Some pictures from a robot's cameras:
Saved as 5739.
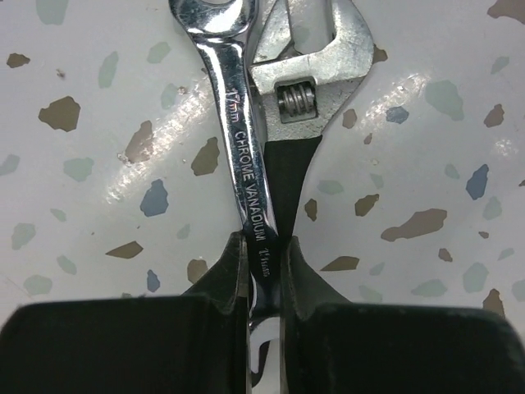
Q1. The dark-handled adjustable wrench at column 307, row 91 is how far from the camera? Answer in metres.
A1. ~0.133 meters.

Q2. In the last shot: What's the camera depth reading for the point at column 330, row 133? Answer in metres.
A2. ~0.143 meters.

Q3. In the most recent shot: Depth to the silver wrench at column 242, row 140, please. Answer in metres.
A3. ~0.130 meters.

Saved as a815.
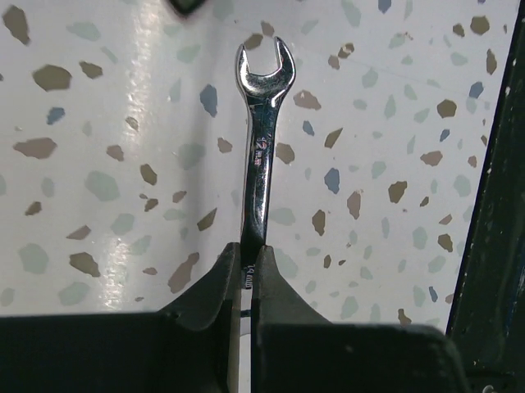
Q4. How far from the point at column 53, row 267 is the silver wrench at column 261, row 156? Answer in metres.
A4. ~0.151 meters.

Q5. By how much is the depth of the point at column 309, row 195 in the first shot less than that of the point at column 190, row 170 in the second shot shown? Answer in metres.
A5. 0.057 meters.

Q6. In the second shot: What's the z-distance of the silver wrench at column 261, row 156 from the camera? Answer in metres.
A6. ~0.138 meters.

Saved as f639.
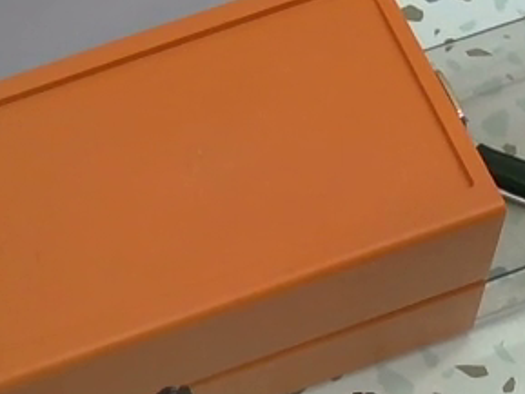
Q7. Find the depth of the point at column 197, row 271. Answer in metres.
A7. ~0.300 meters.

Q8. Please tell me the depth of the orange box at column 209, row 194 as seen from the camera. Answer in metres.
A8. ~0.320 meters.

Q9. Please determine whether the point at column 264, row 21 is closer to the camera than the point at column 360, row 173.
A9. No.

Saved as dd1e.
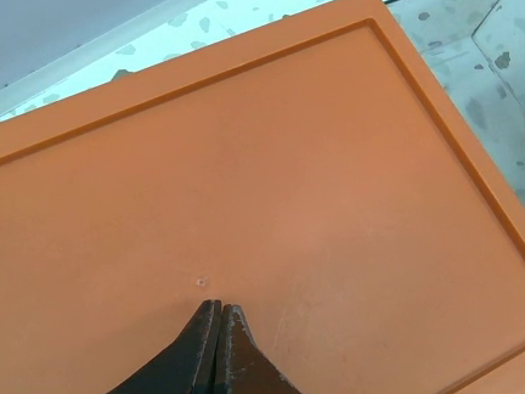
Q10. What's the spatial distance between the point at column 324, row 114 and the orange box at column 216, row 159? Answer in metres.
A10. ~0.044 meters.

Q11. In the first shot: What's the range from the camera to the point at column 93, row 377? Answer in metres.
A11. ~0.029 meters.

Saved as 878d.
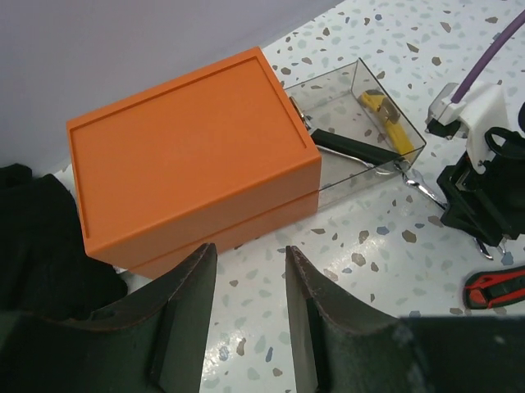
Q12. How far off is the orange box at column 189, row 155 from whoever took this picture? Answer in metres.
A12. ~0.313 meters.

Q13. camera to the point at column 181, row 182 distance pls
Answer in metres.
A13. ~0.302 meters.

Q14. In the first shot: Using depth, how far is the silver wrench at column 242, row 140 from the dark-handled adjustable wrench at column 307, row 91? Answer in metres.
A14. ~0.034 meters.

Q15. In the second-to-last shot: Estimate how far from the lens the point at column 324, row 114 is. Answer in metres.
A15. ~0.180 meters.

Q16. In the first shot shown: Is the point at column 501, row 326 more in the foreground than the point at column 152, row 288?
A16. Yes.

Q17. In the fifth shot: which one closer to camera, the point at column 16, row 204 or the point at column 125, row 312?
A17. The point at column 125, row 312.

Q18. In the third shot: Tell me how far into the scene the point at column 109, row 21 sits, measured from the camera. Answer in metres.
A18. ~0.561 meters.

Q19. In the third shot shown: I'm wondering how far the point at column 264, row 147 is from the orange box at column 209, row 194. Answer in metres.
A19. ~0.033 meters.

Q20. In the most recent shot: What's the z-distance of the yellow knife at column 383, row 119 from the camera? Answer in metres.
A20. ~0.438 meters.

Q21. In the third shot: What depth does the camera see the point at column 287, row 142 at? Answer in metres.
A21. ~0.328 meters.

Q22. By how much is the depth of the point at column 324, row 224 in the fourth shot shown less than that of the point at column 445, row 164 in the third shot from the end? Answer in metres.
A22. 0.143 meters.

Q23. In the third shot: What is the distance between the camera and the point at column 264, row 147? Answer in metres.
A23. ~0.328 meters.

